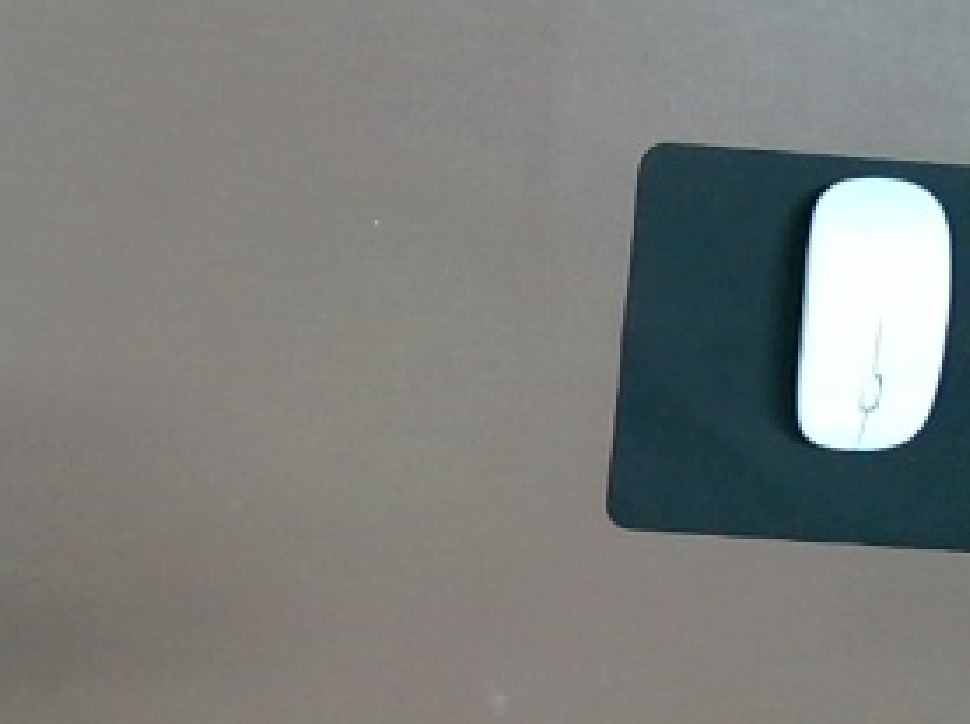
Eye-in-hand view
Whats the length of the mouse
11.0 cm
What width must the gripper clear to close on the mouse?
5.9 cm
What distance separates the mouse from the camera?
54.7 cm
